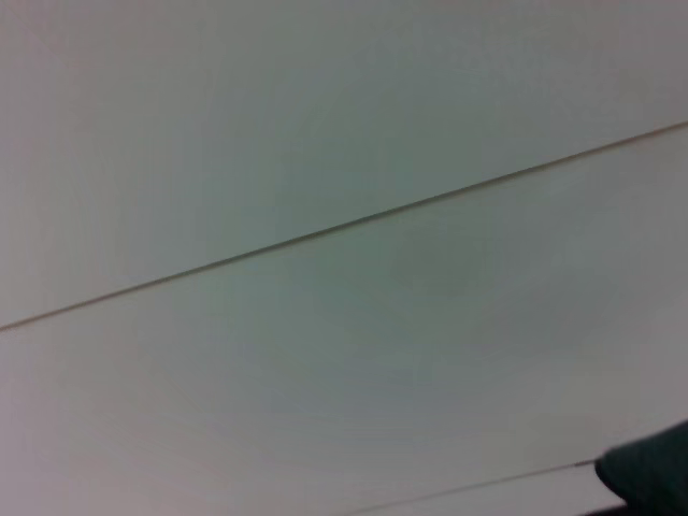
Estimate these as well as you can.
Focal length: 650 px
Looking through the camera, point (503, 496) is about 26.0 inches away.
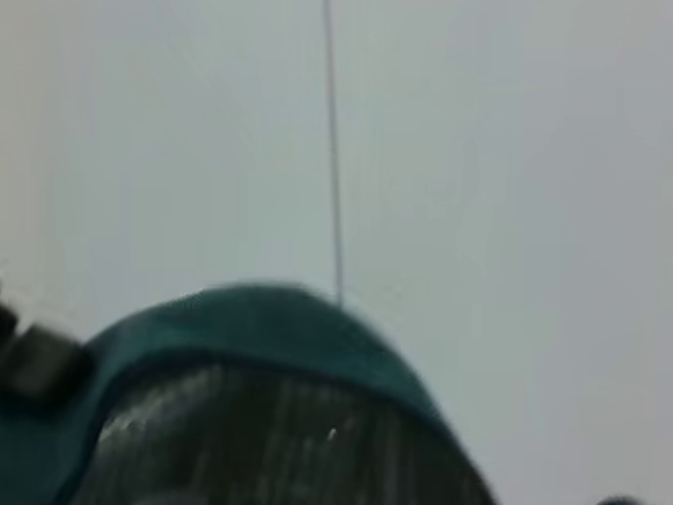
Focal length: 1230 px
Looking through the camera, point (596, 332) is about 20.8 inches away.
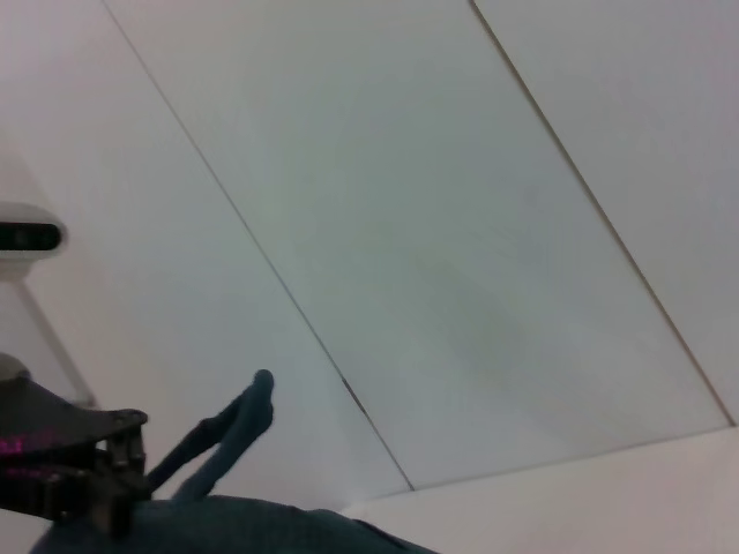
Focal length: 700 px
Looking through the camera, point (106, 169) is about 34.8 inches away.
